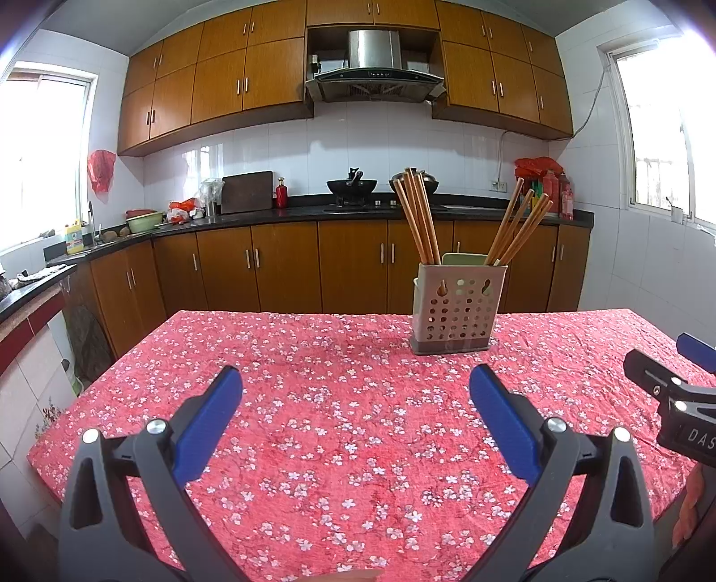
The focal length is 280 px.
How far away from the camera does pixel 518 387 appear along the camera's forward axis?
308mm

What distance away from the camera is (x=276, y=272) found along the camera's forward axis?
1.522 m

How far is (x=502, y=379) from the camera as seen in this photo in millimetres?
330

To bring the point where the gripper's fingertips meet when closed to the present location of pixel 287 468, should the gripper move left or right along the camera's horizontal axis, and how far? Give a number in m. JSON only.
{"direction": "left", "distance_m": 0.065}

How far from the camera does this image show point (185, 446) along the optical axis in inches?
2.41

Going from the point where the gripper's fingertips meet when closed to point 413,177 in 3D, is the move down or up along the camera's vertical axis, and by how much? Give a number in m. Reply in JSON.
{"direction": "up", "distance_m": 0.165}

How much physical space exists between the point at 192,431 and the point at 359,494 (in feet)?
0.618

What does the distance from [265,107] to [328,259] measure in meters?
1.071

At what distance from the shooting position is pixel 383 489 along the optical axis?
0.196 metres

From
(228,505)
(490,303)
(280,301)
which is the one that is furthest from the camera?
(280,301)

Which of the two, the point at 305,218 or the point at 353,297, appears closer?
the point at 305,218

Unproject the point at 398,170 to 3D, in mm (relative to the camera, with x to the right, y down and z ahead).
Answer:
(301, -892, 1860)

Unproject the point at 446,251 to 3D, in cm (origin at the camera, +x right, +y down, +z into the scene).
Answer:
(50.9, -23.1, 150.0)

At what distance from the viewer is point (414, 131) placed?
176.3 cm

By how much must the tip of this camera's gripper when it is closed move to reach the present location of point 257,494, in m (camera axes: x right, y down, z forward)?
(-0.088, 0.144, 0.052)

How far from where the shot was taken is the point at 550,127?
137.9 cm

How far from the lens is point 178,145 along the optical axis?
1.723 meters

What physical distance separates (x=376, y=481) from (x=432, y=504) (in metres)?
0.056

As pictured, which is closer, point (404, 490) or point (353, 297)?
point (404, 490)

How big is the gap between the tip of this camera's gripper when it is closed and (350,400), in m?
0.207

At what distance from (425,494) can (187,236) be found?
5.704 feet

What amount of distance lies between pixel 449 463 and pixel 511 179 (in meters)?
2.292

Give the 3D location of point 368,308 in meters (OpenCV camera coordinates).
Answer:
(0.070, 0.093, 1.614)

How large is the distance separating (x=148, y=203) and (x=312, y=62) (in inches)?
72.21

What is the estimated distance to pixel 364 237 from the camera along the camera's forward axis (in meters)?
1.466

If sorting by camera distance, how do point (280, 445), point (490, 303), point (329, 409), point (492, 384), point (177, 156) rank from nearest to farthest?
point (492, 384)
point (280, 445)
point (329, 409)
point (490, 303)
point (177, 156)
